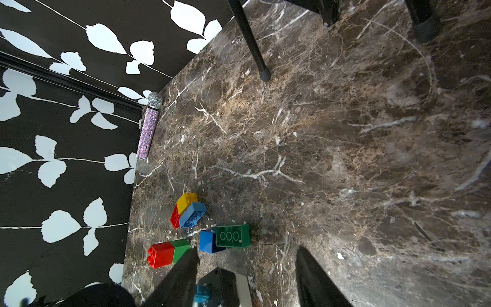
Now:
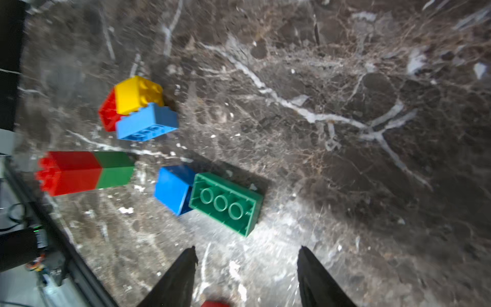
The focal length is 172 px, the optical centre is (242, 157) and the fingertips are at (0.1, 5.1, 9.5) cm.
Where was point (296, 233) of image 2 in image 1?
[269, 236]
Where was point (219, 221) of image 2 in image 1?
[230, 246]
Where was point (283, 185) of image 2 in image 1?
[256, 213]
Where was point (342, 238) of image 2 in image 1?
[286, 227]
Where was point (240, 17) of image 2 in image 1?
[219, 150]
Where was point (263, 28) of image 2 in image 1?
[228, 150]
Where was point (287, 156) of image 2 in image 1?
[252, 198]
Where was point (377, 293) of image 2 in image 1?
[312, 248]
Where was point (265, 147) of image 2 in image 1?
[243, 199]
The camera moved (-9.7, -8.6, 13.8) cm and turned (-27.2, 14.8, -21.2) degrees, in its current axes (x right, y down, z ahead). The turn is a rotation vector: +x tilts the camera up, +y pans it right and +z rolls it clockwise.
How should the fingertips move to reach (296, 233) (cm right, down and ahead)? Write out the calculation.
Match in image 1: (269, 236)
Lens distortion: small
Corrected for the turn = (269, 236) rotated by (27.2, -14.8, 21.2) degrees = (211, 147)
Disparity in y = 147 − 233 = -86 px
Pixels from centre = 147 − 157 = -10 px
Depth = (focal length × move down − pixels from centre × move ahead) ÷ disparity = (172 × (-8.6) − (-10) × 13.8) ÷ (-86) = (-1479.2 − (-138)) ÷ (-86) = -1341.2 ÷ (-86) = 15.6 cm
Right of the camera ≈ 4.9 cm
Down from the camera ≈ 6.4 cm
Offset = (right, down, depth) − fingertips = (4.9, 6.4, 15.6) − (0.1, 5.1, 9.5) = (4.8, 1.3, 6.1) cm
Between the fingers? no
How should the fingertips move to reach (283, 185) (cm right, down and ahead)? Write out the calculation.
Match in image 1: (256, 213)
Lens distortion: small
Corrected for the turn = (256, 213) rotated by (27.2, -14.8, 21.2) degrees = (206, 124)
Disparity in x = 206 − 283 = -77 px
Pixels from centre = 206 − 242 = -36 px
Depth = (focal length × move right − pixels from centre × move ahead) ÷ disparity = (172 × (-9.7) − (-36) × 13.8) ÷ (-77) = (-1668.4 − (-496.8)) ÷ (-77) = -1171.6 ÷ (-77) = 15.2 cm
Right of the camera ≈ 3.6 cm
Down from the camera ≈ 2.3 cm
Offset = (right, down, depth) − fingertips = (3.6, 2.3, 15.2) − (0.1, 5.1, 9.5) = (3.5, -2.8, 5.7) cm
Between the fingers? no
